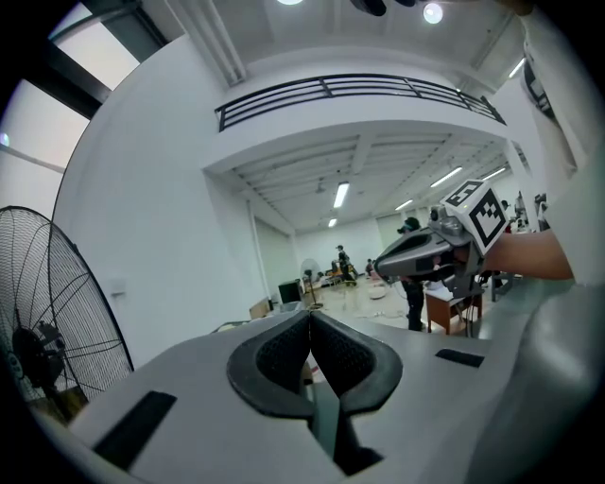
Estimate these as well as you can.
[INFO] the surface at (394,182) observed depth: 3.35 meters
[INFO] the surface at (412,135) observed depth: 1.65 meters
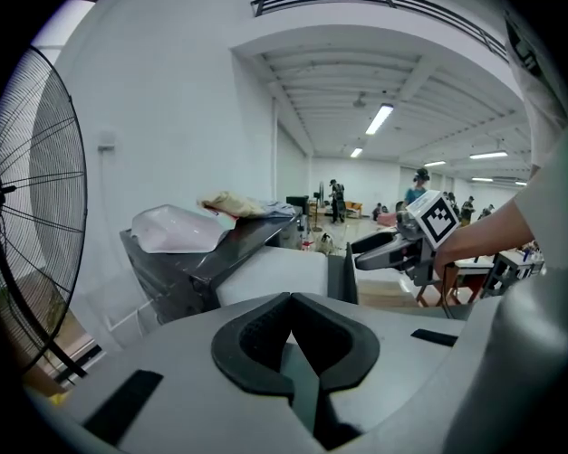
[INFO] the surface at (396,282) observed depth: 1.53 meters
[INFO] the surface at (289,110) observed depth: 2.28 meters
